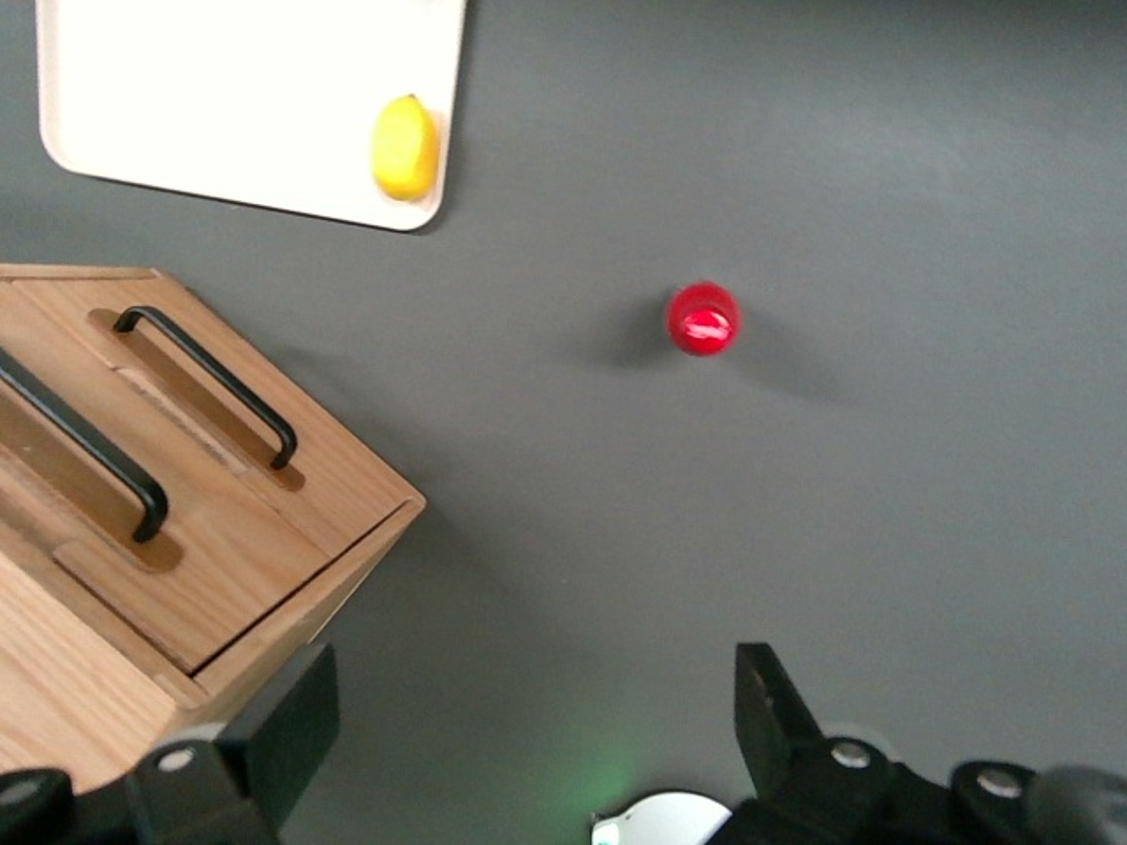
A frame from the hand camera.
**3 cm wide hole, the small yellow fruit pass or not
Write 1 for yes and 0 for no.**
0

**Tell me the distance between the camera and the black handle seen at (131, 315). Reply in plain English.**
The black handle seen at (131, 315) sits about 51.9 cm away.

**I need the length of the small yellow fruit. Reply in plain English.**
That's around 8.0 cm.

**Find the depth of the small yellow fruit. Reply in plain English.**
53.9 cm or so.

